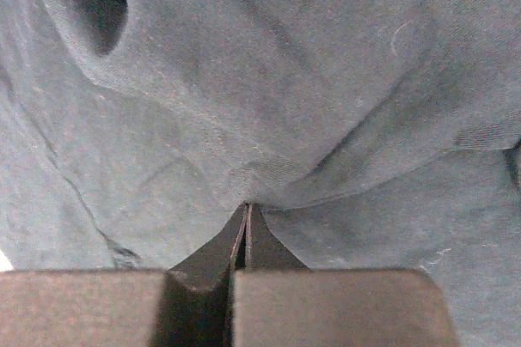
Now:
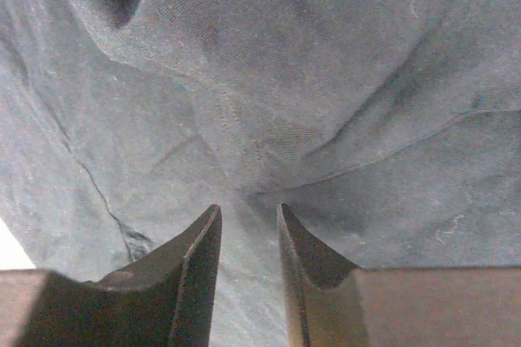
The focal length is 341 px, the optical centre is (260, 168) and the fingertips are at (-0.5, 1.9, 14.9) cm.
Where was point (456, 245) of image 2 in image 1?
[440, 273]
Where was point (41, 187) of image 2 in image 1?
[28, 202]
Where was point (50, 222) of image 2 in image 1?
[37, 236]
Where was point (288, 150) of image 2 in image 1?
[272, 177]
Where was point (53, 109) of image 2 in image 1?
[40, 125]
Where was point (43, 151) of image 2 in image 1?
[29, 166]
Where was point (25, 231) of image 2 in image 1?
[11, 244]
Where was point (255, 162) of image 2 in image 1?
[242, 185]
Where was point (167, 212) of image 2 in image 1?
[154, 230]
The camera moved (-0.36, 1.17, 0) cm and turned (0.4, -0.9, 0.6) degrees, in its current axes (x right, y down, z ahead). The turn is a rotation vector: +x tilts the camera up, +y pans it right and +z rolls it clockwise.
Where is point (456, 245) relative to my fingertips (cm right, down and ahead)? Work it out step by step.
Match in image 1: (440, 273)
Lens distortion: small
With the camera's turn undone = (440, 273) rotated by (-0.4, 0.9, -0.6) degrees = (448, 275)
Shift in y = 275 − 245 = 30 px
Pixels from centre = 275 − 168 = 107 px
Depth = (focal length × move down − pixels from centre × move ahead) ÷ shift = (341 × 1.17 − 107 × 0) ÷ 30 = (398.97 − 0) ÷ 30 = 398.97 ÷ 30 = 13.3 cm
Right of the camera ≈ 7.8 cm
Down from the camera ≈ 3.0 cm
Offset = (right, down, depth) − fingertips = (7.8, 3.0, 13.3) − (-0.5, 1.9, 14.9) = (8.3, 1.1, -1.6) cm
Would closing now pinch that exact spot? no
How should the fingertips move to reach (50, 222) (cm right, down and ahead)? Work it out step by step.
Match in image 1: (37, 236)
Lens distortion: small
With the camera's turn undone = (37, 236) rotated by (-0.4, 0.9, -0.6) degrees = (45, 240)
Shift in y = 240 − 222 = 18 px
Pixels from centre = 240 − 168 = 72 px
Depth = (focal length × move down − pixels from centre × move ahead) ÷ shift = (341 × 1.17 − 72 × 0) ÷ 18 = (398.97 − 0) ÷ 18 = 398.97 ÷ 18 = 22.2 cm
Right of the camera ≈ -13.9 cm
Down from the camera ≈ 3.5 cm
Offset = (right, down, depth) − fingertips = (-13.9, 3.5, 22.2) − (-0.5, 1.9, 14.9) = (-13.4, 1.6, 7.3) cm
Would closing now pinch that exact spot? no
